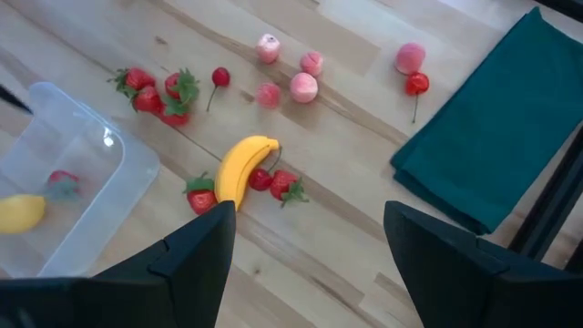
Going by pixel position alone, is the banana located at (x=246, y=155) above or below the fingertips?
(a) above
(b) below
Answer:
(a) above
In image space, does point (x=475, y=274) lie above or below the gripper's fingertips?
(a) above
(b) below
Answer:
(b) below
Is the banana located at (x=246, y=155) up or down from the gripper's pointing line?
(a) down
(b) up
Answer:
(a) down
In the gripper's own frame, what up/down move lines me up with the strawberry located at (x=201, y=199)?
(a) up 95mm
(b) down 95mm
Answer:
(b) down 95mm
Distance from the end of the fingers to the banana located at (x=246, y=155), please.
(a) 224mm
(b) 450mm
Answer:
(a) 224mm
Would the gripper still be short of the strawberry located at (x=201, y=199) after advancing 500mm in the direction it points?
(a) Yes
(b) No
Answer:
(b) No
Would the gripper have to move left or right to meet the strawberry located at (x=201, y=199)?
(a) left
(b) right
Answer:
(a) left
